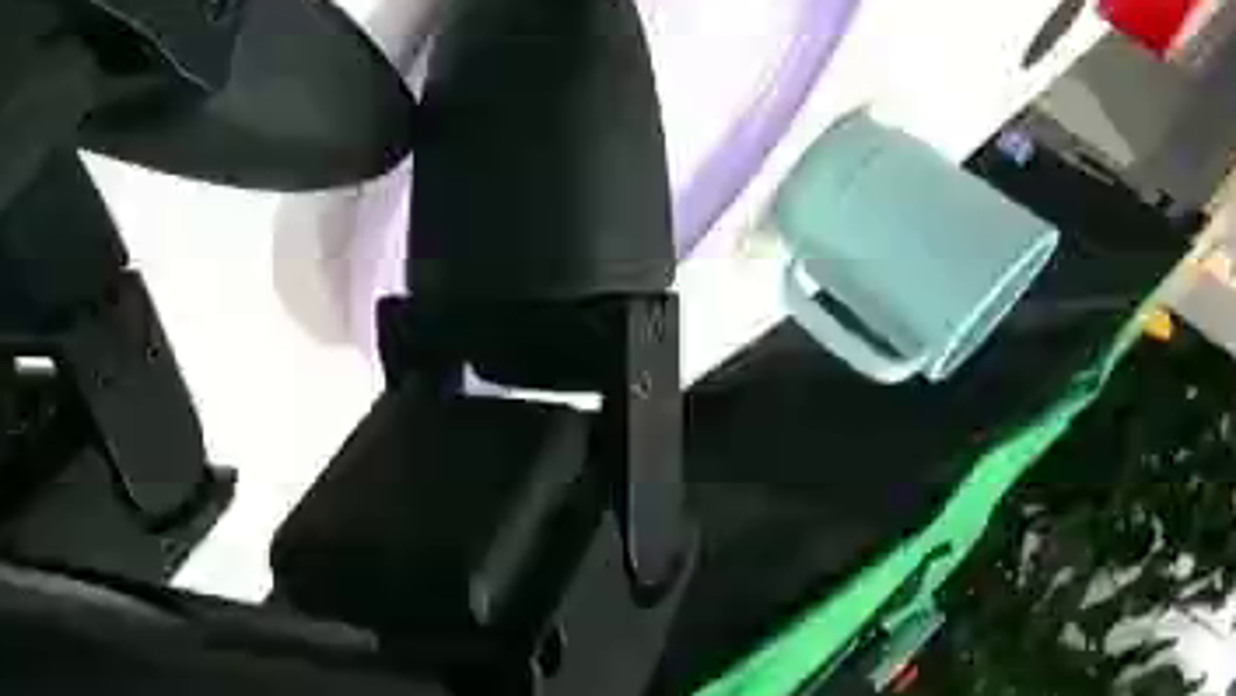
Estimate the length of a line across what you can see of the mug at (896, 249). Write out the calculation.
Actual size ≈ 9.3 cm
Edges: (829, 350), (954, 164)
Size in pixels = √((954 - 829)² + (350 - 164)²) = 224 px
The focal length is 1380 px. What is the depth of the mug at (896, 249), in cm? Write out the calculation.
Depth = focal length · actual size / size in pixels = 1380 · 9.3 / 224 = 57.3 cm
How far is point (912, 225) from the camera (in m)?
0.549
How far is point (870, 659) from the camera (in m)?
1.489
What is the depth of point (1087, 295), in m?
1.137
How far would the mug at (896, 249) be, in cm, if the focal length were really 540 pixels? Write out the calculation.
Depth = focal length · actual size / size in pixels = 540 · 9.3 / 224 = 22.4 cm
